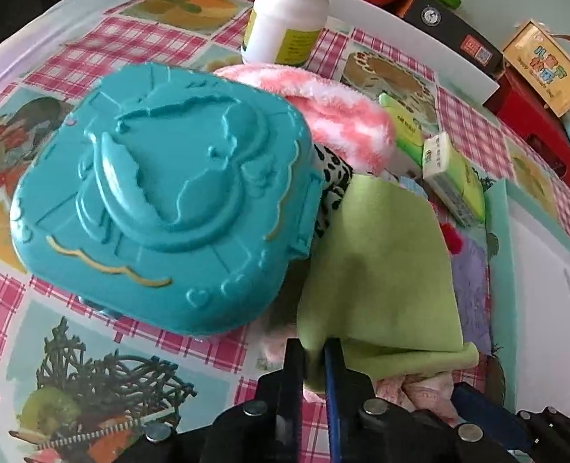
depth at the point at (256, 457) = 5.8cm.
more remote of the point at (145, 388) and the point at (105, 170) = The point at (145, 388).
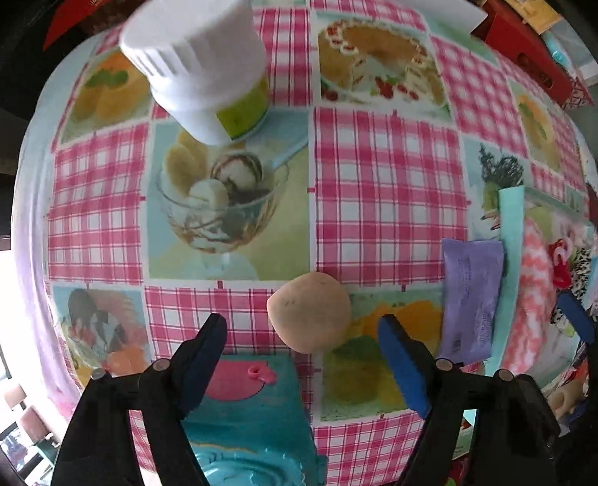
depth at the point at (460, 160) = 15.2cm.
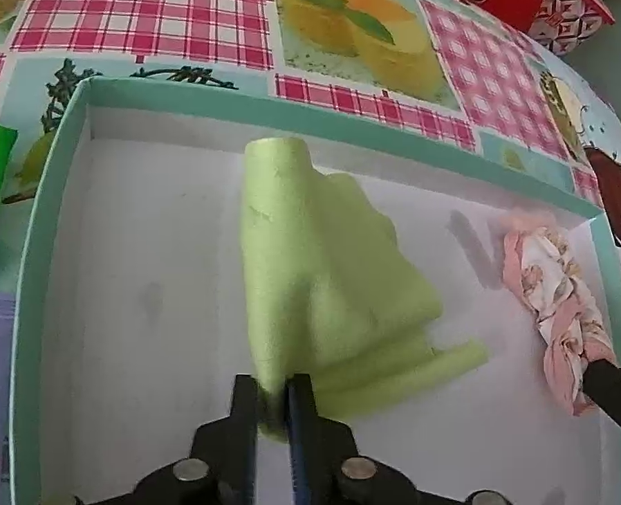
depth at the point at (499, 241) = 20.6cm.
